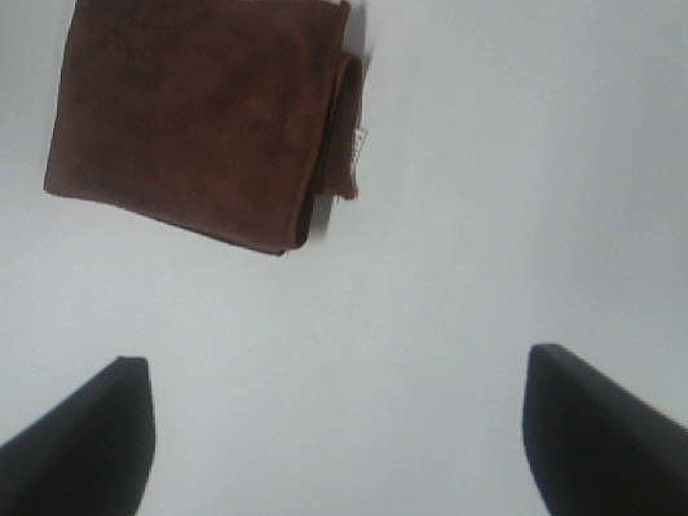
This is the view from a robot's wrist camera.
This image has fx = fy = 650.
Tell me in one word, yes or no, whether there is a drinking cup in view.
No
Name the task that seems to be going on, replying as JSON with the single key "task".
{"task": "folding or picking up a cloth"}
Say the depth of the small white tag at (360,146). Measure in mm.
approx. 341 mm
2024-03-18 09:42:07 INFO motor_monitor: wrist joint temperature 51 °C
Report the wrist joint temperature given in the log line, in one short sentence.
The wrist joint temperature is 51 °C.
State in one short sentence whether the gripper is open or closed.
The gripper is open.
